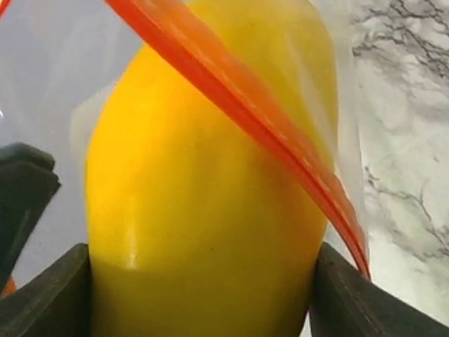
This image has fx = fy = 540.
gap fingertips the big yellow fruit seen at (204, 233) (m) = 0.038
